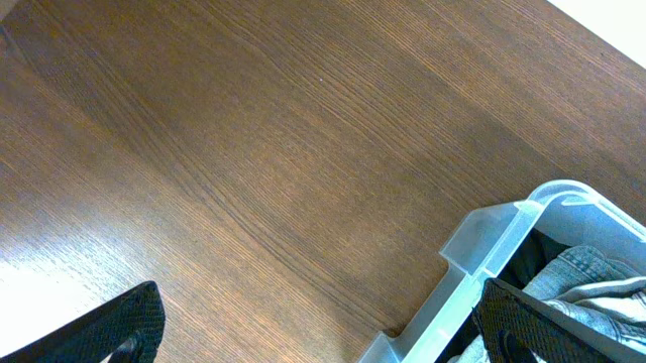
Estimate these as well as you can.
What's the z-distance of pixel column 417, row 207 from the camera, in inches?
~13.9 in

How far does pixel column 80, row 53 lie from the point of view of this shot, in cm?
~37.0 cm

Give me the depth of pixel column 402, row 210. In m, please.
~0.354 m

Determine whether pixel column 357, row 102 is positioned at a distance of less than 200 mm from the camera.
no

